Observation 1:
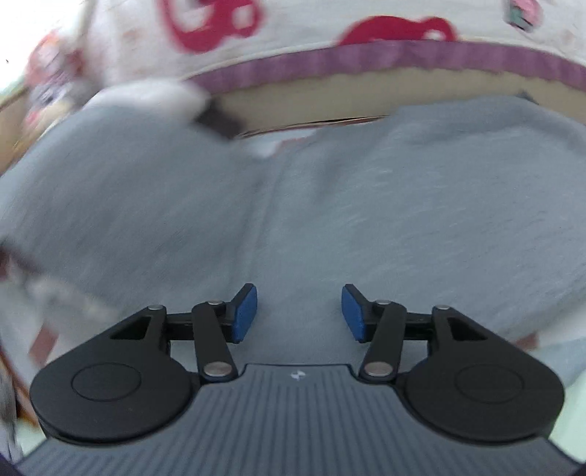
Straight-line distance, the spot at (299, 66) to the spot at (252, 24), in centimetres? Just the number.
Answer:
10.7
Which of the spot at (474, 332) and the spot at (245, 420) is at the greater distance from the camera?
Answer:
spot at (474, 332)
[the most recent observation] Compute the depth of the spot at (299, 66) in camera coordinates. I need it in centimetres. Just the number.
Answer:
35.4
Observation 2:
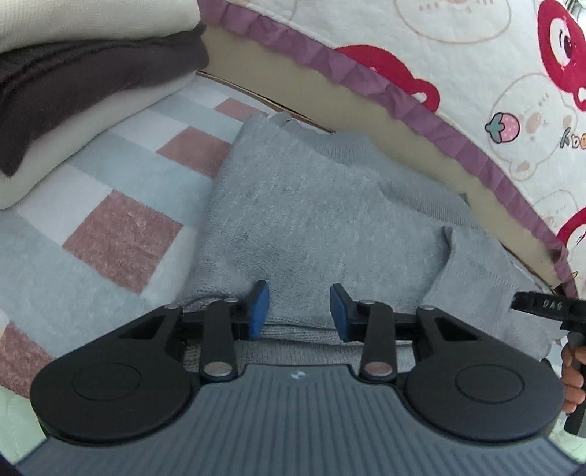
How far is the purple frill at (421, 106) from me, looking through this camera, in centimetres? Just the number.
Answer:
35.9
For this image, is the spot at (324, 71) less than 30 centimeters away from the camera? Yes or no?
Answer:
No
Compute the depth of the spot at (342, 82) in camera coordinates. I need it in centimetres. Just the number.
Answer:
35.9
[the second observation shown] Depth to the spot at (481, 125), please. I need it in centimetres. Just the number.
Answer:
35.2
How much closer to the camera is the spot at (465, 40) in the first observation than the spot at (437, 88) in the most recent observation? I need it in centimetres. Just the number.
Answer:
7.8
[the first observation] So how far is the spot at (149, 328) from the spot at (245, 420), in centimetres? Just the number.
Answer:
5.1
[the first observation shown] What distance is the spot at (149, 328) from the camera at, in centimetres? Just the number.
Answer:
8.0
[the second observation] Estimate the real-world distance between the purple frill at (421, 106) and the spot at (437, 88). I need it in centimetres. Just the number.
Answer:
4.4
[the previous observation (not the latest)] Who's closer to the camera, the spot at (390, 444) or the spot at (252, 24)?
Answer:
spot at (390, 444)
